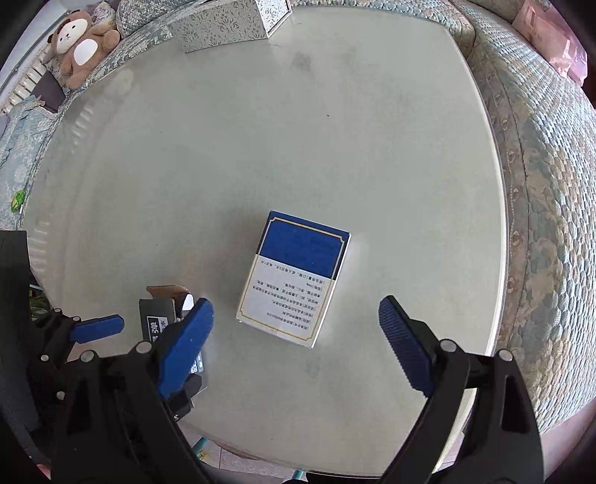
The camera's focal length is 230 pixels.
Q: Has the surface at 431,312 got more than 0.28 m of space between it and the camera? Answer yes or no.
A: No
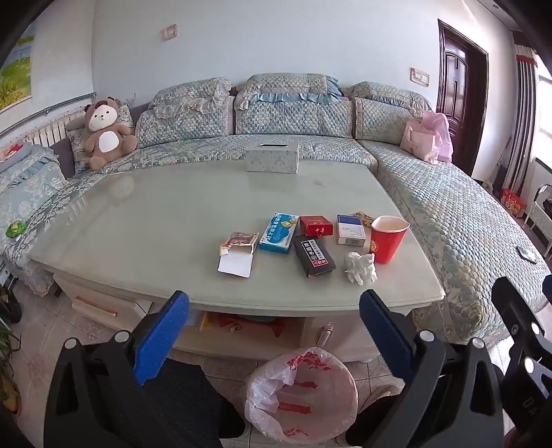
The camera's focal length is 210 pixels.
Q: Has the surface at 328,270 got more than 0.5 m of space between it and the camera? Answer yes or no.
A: No
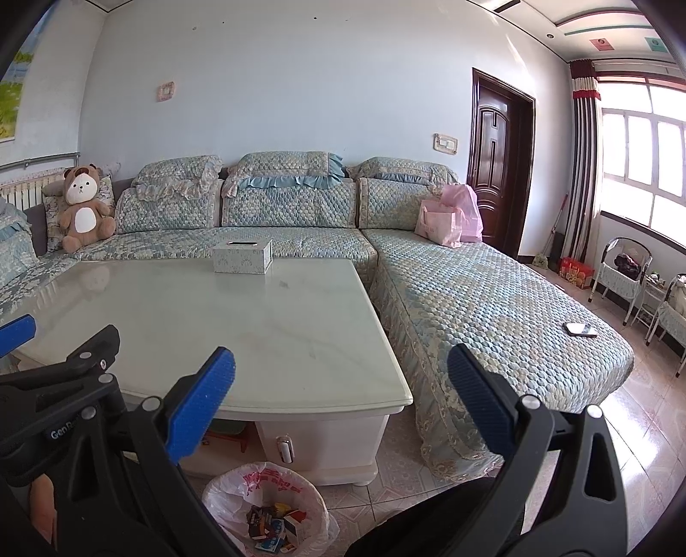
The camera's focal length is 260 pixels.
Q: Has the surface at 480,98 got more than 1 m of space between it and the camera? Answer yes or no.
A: Yes
